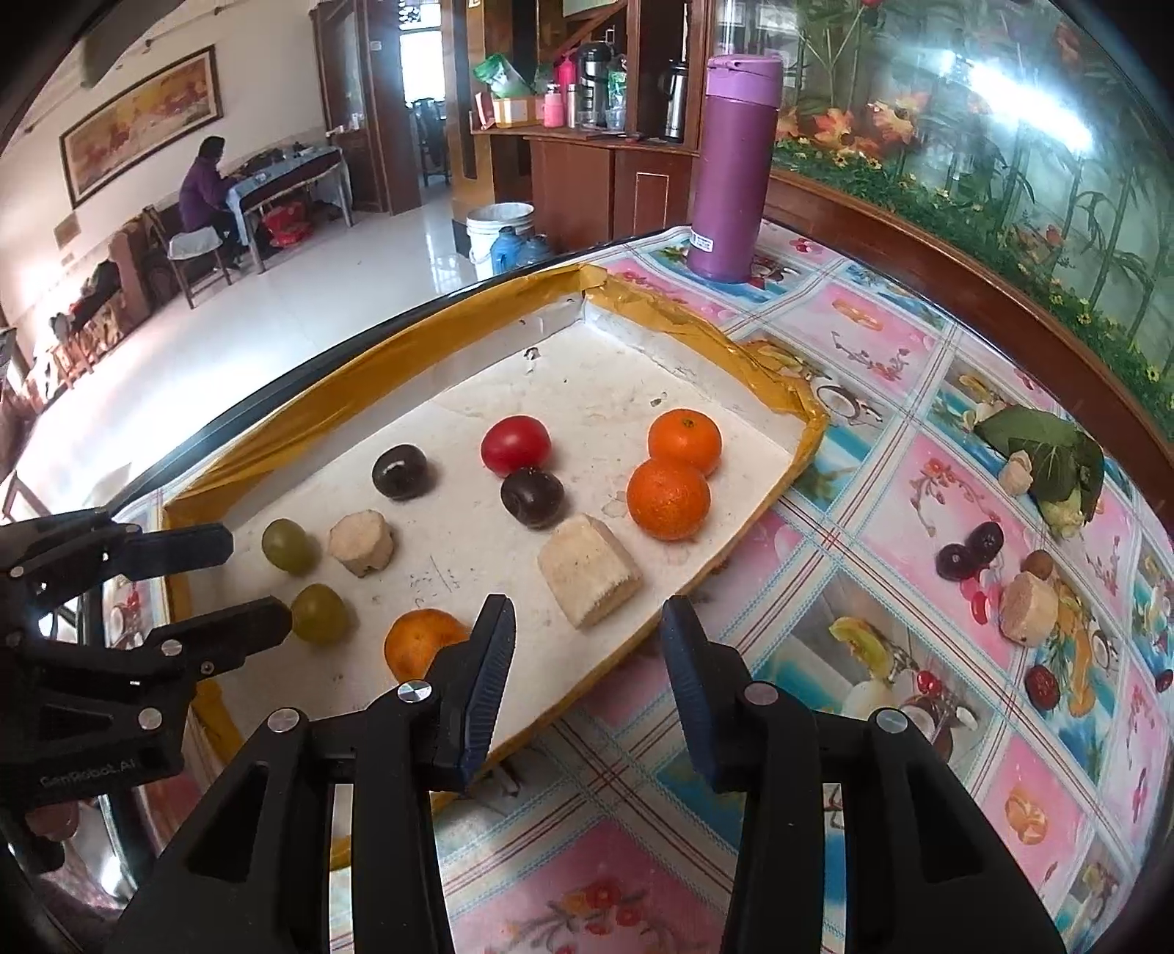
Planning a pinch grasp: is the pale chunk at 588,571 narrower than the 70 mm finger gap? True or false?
true
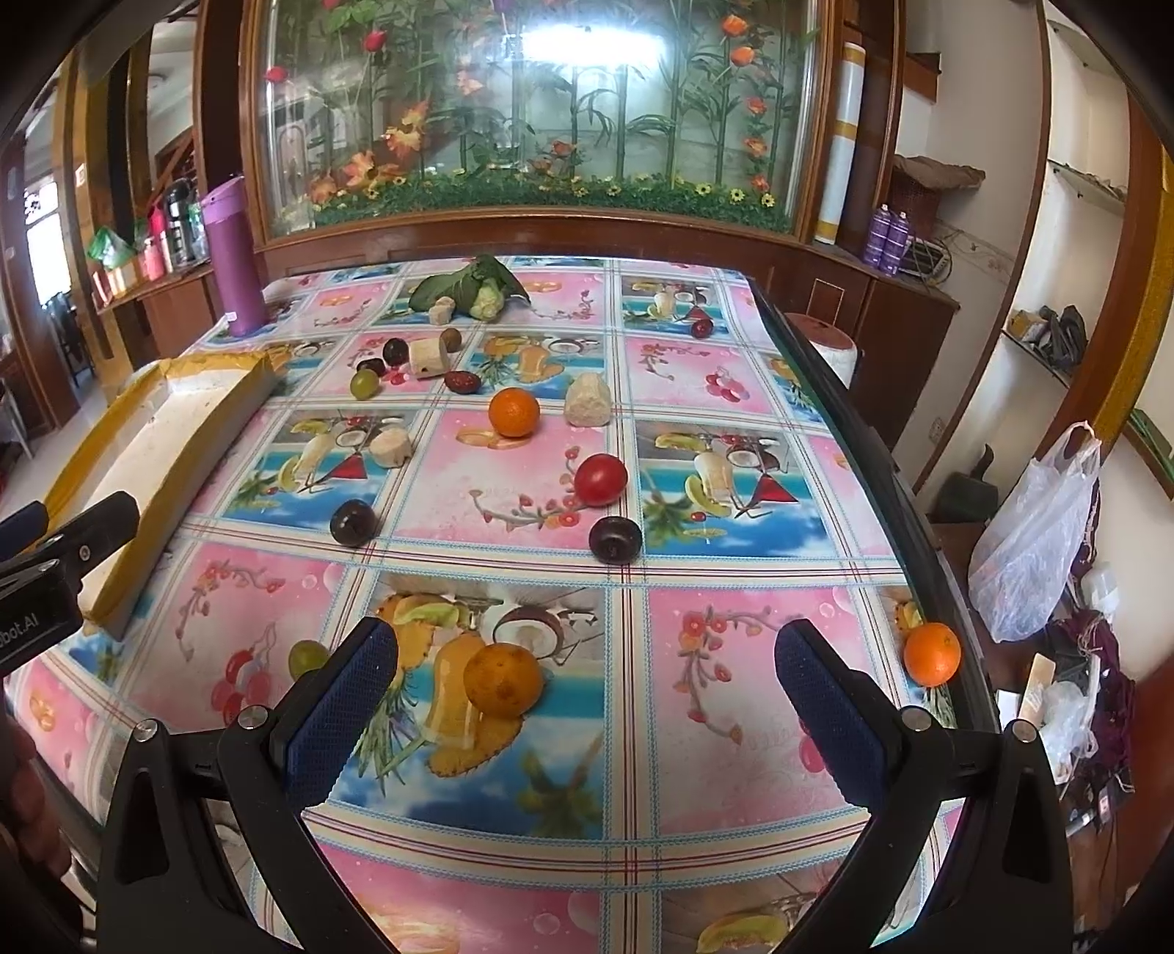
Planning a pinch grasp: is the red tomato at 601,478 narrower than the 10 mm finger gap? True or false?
false
